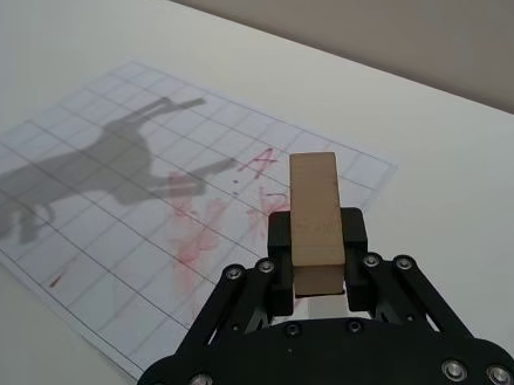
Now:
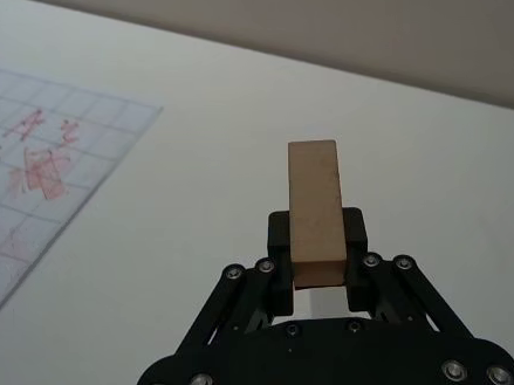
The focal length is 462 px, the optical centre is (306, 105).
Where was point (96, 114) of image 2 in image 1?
hidden
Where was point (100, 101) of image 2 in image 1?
[330, 147]
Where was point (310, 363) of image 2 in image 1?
on the gripper
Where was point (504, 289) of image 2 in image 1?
out of view
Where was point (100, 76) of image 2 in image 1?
[328, 120]
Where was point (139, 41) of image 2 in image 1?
[363, 88]
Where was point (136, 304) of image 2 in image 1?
out of view
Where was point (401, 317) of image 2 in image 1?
on the gripper
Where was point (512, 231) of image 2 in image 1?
out of view
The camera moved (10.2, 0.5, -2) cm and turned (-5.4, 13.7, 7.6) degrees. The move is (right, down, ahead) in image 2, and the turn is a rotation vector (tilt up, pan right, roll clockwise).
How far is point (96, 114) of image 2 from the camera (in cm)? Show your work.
In image 1: hidden, so can't triangulate
Depth by eye ≈ 35.6 cm
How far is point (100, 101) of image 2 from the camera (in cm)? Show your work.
In image 1: (330, 147)
Lens distortion: small
Without the rotation = (330, 147) rotated by (5.4, -13.7, -7.6) degrees = (221, 107)
Disparity in x = 221 - 100 = 121 px
Pixels from centre = 221 - 306 = -85 px
Depth = (focal length · move right - pixels from centre · move ahead) / disparity = (462 · 10.2 - (-85) · (-2)) / 121 = (4712.4 - 170) / 121 = 4542.4 / 121 = 37.5 cm
